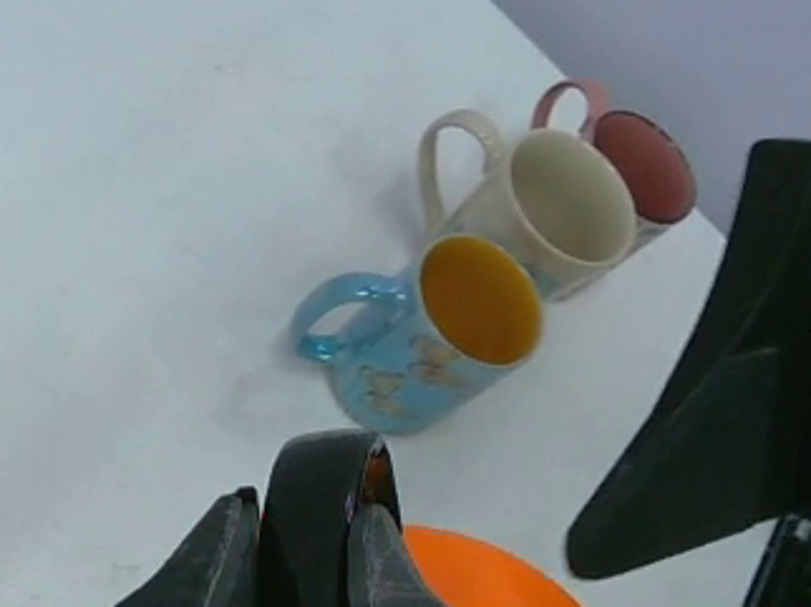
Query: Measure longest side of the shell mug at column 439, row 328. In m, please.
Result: around 0.130 meters
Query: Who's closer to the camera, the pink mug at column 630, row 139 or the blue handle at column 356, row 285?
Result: The blue handle is closer.
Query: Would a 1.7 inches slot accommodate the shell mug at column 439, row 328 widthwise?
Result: nope
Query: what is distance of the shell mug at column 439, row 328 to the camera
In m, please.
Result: Close to 0.574 meters.
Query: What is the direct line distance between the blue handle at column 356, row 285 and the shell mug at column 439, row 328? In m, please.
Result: I'd say 0.064 meters.
